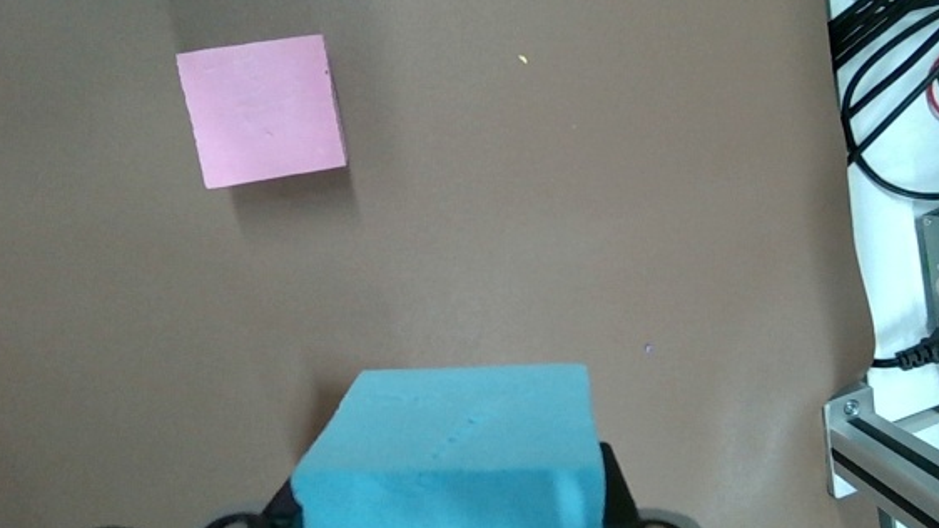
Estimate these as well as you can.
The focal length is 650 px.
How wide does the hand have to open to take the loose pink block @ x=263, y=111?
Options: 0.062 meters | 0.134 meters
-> 0.062 meters
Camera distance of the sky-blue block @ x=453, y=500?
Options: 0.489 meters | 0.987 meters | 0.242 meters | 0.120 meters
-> 0.120 meters
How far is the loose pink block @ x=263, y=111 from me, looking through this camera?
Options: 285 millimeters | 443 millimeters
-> 285 millimeters
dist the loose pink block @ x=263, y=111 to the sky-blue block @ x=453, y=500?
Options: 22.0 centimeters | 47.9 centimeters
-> 22.0 centimeters
